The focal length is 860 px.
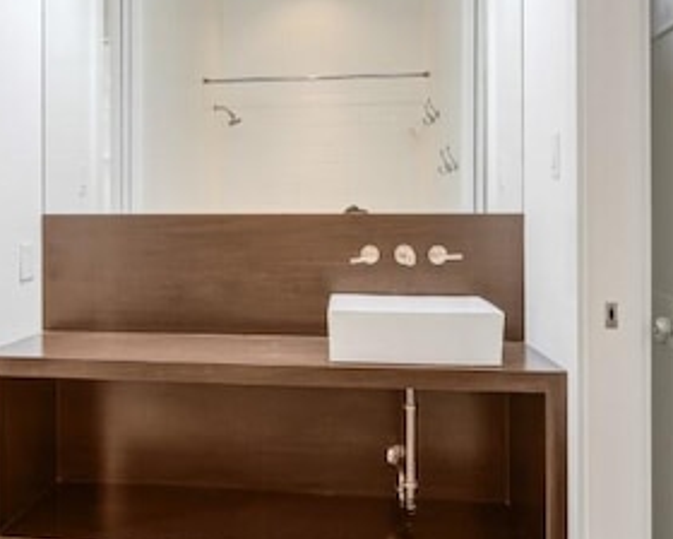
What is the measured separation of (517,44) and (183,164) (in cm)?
98

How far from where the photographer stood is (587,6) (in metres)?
1.84

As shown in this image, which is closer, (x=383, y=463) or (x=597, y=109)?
(x=597, y=109)

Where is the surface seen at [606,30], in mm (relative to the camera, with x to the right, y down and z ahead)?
(529, -486, 1842)

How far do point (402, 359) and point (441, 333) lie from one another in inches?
4.2

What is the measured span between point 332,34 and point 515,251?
2.62ft

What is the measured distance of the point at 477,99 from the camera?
2.50m

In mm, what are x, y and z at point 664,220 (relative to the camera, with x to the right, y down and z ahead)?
(730, -121, 2161)

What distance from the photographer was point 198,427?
2516 mm

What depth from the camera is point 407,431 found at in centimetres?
237

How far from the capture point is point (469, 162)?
251 centimetres

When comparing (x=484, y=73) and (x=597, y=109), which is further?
(x=484, y=73)

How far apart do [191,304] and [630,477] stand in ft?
3.93

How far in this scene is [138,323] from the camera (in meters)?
2.49

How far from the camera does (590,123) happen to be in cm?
186

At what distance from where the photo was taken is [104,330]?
8.11 feet

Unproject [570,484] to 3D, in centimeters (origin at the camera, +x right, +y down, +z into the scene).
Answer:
(48, 45, 201)

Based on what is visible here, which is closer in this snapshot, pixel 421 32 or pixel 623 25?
pixel 623 25

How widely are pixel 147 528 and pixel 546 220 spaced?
123 centimetres

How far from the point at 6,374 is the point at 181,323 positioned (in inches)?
24.0

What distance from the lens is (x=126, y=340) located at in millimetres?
2334
